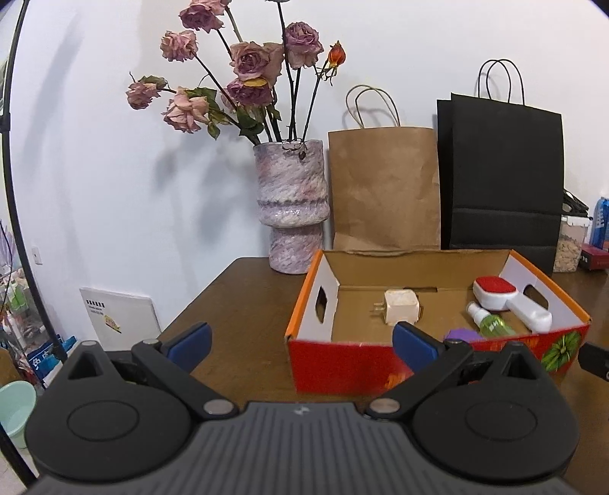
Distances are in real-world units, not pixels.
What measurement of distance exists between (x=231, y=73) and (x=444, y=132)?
17.91 inches

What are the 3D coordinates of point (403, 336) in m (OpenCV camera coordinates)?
(0.048, 0.039, 0.125)

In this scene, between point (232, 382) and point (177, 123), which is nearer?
point (232, 382)

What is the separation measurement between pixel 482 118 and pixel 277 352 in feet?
1.580

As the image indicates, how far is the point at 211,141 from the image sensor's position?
583mm

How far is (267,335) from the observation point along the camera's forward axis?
0.353 meters

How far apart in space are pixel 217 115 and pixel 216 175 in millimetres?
207

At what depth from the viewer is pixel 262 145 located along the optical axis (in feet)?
1.460

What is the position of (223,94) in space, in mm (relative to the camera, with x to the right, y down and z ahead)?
(-147, -296, 452)

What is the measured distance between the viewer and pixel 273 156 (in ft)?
1.457

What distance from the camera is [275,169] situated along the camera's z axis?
45.1 cm

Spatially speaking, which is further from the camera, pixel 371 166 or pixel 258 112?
pixel 371 166

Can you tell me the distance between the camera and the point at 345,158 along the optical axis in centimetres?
50.5

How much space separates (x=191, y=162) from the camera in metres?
0.610

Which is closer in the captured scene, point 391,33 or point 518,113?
point 518,113

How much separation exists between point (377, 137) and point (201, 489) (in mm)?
524

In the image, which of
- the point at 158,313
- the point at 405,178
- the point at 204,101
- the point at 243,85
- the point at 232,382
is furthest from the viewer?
the point at 158,313

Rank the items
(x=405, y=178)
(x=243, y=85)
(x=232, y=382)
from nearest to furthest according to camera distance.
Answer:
(x=232, y=382) < (x=243, y=85) < (x=405, y=178)

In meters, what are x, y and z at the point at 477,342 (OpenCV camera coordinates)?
(0.148, 0.075, 0.199)

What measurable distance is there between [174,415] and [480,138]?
518 mm

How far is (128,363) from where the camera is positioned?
79 millimetres

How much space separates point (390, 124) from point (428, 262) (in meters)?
0.284

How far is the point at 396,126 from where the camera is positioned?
0.452m
